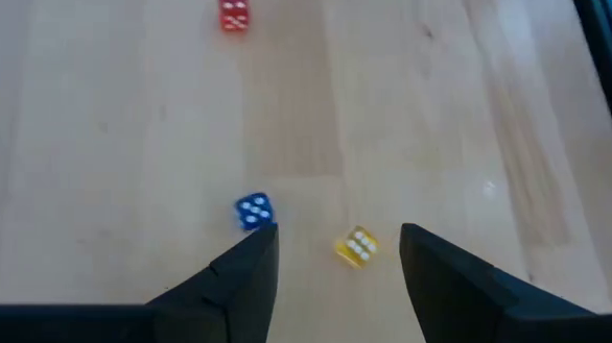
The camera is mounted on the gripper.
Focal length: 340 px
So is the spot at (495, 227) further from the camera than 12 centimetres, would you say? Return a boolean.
True
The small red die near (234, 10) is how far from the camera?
Maybe 0.183 metres.
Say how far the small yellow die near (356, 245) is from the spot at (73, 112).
Somewhere around 0.146 metres.
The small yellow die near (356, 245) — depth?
I'd say 0.154 metres.
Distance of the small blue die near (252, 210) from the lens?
Maybe 0.144 metres.
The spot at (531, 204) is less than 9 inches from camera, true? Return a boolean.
True
